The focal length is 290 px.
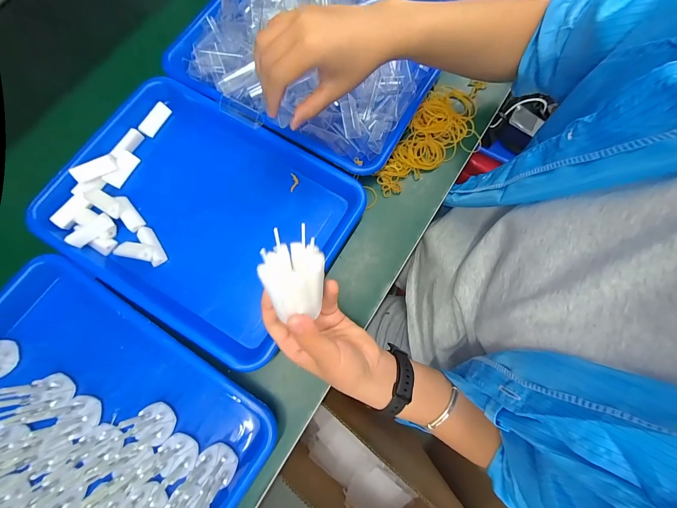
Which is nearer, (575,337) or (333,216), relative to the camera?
(575,337)

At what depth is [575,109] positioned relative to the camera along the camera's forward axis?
260mm

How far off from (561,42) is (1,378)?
2.137 feet

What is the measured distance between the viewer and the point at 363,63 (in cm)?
27.4

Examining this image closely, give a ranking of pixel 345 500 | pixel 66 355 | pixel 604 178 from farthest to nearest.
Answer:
pixel 345 500 → pixel 66 355 → pixel 604 178

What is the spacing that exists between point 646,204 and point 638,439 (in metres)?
0.14

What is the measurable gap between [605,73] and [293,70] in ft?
0.81

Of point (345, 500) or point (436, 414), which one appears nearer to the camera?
point (436, 414)

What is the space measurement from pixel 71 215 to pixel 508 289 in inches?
19.13

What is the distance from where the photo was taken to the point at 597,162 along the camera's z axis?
0.671 feet

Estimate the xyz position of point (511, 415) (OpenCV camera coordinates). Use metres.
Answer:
(0.128, 0.119, 0.217)

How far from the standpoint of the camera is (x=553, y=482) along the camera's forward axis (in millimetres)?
205

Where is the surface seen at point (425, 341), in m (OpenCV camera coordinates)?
(0.131, 0.131, 0.439)

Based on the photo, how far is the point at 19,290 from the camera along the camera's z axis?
0.32m

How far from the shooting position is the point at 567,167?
22.5cm

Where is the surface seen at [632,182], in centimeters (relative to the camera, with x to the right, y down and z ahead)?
(19.8, -4.8, 19.8)

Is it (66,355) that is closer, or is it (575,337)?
(575,337)

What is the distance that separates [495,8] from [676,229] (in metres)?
0.27

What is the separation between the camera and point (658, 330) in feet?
0.57

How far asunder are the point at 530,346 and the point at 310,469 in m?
0.77

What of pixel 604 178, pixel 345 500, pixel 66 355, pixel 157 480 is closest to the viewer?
pixel 604 178

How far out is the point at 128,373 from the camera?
32.0cm

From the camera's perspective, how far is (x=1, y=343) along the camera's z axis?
31.4cm
